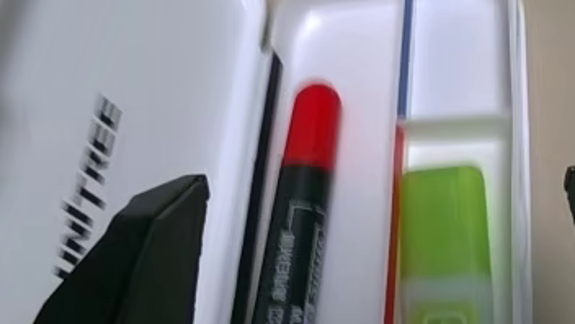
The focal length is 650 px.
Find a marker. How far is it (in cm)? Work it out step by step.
Pixel: (294, 247)
Edge pixels: (265, 246), (322, 255)
Size in pixels = √((322 - 265)² + (255 - 246)²) = 58 px
True size ≈ 1.7 cm
Distance = focal length · true size / size in pixels = 650 · 1.7 / 58 = 19.1 cm
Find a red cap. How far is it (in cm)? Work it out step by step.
Pixel: (316, 108)
Edge pixels: (291, 122), (336, 129)
Size in pixels = √((336 - 291)² + (129 - 122)²) = 46 px
True size ≈ 1.5 cm
Distance = focal length · true size / size in pixels = 650 · 1.5 / 46 = 21.2 cm
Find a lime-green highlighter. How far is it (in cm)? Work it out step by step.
Pixel: (443, 247)
Edge pixels: (403, 309), (492, 305)
Size in pixels = √((492 - 403)² + (309 - 305)²) = 89 px
True size ≈ 2.5 cm
Distance = focal length · true size / size in pixels = 650 · 2.5 / 89 = 18.3 cm
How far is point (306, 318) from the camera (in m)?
0.189
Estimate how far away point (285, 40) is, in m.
0.240
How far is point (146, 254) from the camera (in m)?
0.095
